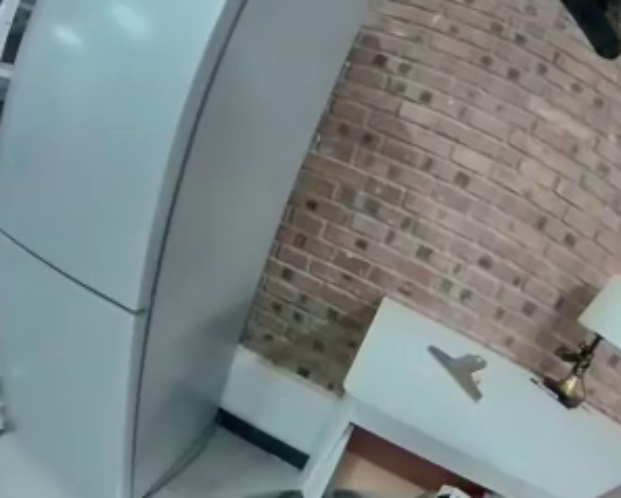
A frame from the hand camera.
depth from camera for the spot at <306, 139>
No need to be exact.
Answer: roughly 859 millimeters
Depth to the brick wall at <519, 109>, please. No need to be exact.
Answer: roughly 804 millimeters
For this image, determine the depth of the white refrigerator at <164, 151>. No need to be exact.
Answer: roughly 413 millimeters
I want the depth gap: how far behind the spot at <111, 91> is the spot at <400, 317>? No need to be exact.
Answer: roughly 372 millimeters
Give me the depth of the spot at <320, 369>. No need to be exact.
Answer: roughly 1011 millimeters
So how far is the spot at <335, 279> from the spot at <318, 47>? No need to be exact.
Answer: roughly 627 millimeters
